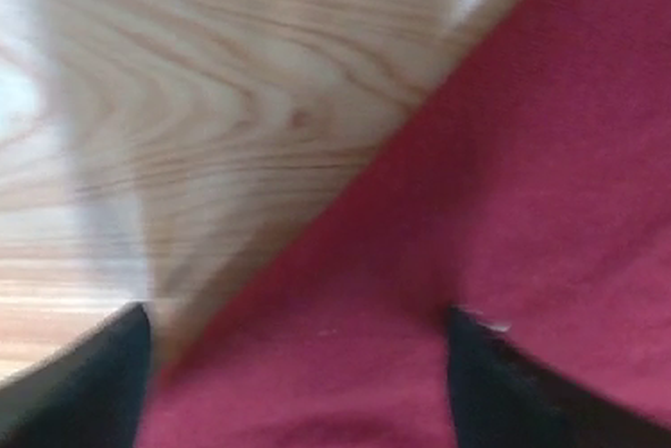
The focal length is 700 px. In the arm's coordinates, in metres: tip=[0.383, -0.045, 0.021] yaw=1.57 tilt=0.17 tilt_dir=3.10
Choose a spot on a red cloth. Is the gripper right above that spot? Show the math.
Red cloth: at (630, 181)
Where the gripper would land: (296, 326)
Gap right in the picture ≈ 0.061 m
Gap up in the picture ≈ 0.037 m
Picture right, in the arm's axes = (cos(yaw), sin(yaw)) = (cos(1.57), sin(1.57)) = (0.001, 1.000)
Picture up, in the arm's axes = (-sin(yaw), cos(yaw)) = (-1.000, 0.001)
Move = gap right × picture right + gap up × picture up = 0.061 × (0.001, 1.000) + 0.037 × (-1.000, 0.001) = (-0.037, 0.061) m
Target = tip + move = (0.383, -0.045) + (-0.037, 0.061) = (0.346, 0.016) m
Length of the move = √((-0.037)² + 0.061²) = 0.071 m
Lined up (within 0.02 m)? 0.071 ≥ 0.02, so no
